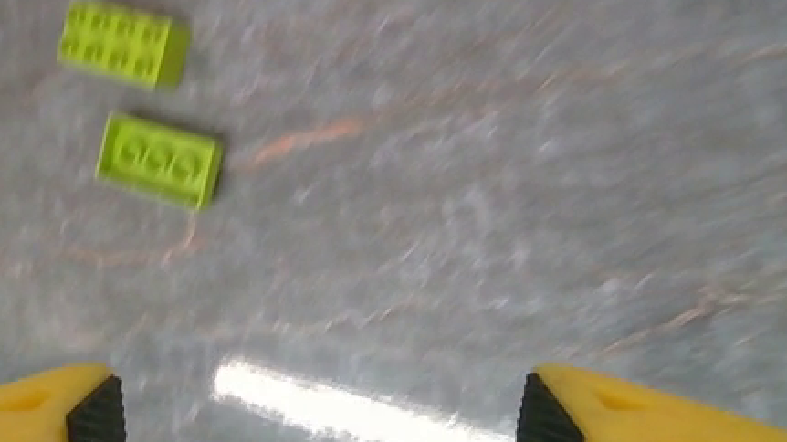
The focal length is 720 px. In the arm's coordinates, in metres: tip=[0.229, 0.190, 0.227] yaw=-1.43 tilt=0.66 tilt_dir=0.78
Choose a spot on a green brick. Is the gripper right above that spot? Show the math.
Green brick: pixel (167, 161)
Where the gripper would land: (541, 243)
Offset right in the picture ≈ -0.173 m
Offset up in the picture ≈ 0.034 m
Picture right, in the arm's axes = (cos(yaw), sin(yaw)) = (cos(-1.43), sin(-1.43)) = (0.140, -0.990)
Picture up, in the arm's axes = (-sin(yaw), cos(yaw)) = (0.990, 0.140)
Move = offset right * picture right + offset up * picture up = -0.173 * (0.140, -0.990) + 0.034 * (0.990, 0.140) = (0.009, 0.176) m
Goal = tip + move = (0.229, 0.190) + (0.009, 0.176) = (0.238, 0.366) m
Length of the move = sqrt(0.009^2 + 0.176^2) = 0.176 m
Lined up (within 0.02 m)? 0.176 >= 0.02, so no
